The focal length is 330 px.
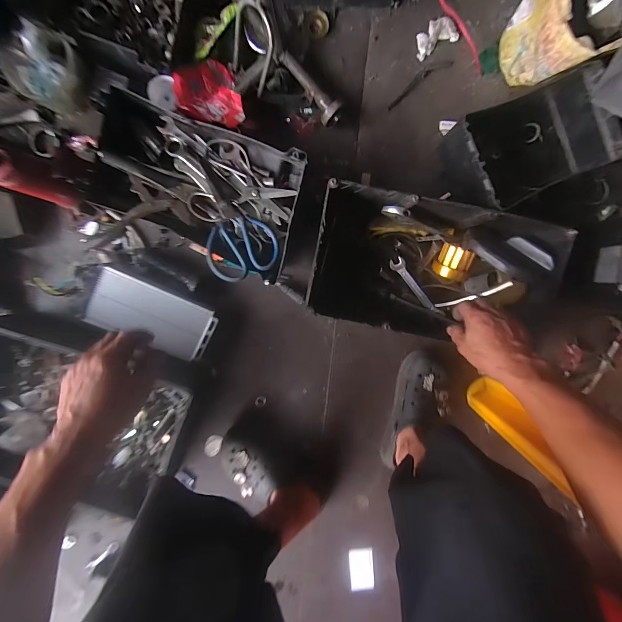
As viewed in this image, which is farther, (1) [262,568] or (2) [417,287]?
(2) [417,287]

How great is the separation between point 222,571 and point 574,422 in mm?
449

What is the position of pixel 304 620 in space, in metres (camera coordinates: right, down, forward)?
(-0.015, 0.682, 0.734)

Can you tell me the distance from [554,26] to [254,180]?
0.523 meters

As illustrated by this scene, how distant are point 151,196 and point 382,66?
0.487m

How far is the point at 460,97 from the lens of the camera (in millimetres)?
634

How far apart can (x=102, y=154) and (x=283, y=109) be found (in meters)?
0.323

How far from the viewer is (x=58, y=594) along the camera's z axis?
2.143 feet

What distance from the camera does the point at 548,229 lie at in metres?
0.558

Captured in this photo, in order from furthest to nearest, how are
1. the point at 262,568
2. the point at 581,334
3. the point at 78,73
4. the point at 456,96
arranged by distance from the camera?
the point at 581,334, the point at 456,96, the point at 78,73, the point at 262,568

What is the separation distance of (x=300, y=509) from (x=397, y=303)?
40.2 centimetres

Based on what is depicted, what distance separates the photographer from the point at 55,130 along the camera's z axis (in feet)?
1.953

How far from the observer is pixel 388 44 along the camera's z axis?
2.023 ft

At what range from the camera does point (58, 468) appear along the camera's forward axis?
0.909 ft

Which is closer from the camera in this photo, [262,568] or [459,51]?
[262,568]

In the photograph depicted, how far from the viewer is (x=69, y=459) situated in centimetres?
28.4

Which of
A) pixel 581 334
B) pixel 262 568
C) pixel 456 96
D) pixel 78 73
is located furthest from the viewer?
pixel 581 334

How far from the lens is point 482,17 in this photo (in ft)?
2.068

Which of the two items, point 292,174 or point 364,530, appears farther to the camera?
point 364,530

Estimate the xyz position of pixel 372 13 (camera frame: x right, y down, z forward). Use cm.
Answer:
(11.2, -54.3, 60.7)

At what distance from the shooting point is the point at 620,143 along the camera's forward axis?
1.699ft

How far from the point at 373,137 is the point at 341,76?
0.412 ft

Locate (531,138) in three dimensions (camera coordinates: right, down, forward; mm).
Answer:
(414, -324, 627)
